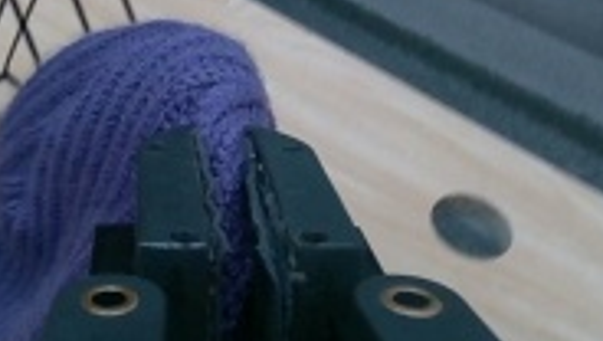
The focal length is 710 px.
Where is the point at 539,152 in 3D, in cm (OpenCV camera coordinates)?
(41.8, -3.4, 139.5)

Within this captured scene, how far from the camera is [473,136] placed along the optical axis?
1.712 ft

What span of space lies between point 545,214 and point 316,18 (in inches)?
44.57

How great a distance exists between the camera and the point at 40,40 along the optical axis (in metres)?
0.51

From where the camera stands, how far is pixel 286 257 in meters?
0.08

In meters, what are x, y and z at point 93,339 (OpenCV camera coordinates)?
(-0.018, 0.015, 0.062)

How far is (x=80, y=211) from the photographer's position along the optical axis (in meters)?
0.13

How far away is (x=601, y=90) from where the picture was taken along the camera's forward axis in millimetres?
1529

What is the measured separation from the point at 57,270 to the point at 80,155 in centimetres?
2.4

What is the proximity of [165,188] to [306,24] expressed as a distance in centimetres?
147.7

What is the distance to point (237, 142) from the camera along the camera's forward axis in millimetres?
118

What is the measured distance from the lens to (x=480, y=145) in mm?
516

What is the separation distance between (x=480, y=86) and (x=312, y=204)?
4.752 feet

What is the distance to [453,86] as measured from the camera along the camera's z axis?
1.47 meters

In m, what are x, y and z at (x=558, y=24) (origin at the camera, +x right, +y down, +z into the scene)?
(0.539, -0.315, 1.651)

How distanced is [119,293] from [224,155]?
0.151 feet

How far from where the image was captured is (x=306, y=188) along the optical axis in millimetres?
91
